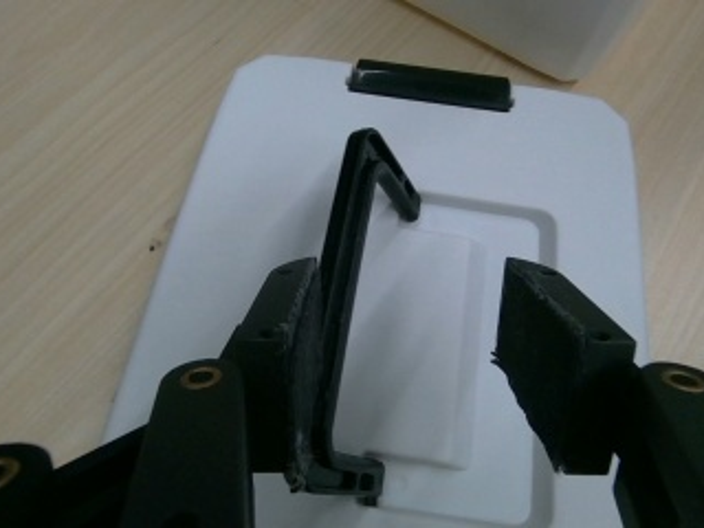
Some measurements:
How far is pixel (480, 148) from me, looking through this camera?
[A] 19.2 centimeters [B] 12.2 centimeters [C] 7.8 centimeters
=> A
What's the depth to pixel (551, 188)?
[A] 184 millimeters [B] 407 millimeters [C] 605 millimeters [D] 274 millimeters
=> A
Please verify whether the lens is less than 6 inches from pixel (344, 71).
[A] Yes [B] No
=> B
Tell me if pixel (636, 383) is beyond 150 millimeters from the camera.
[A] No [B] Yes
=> A
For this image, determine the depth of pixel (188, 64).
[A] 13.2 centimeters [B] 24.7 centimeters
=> B
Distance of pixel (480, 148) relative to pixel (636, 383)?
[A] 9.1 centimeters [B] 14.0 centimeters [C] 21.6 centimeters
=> B
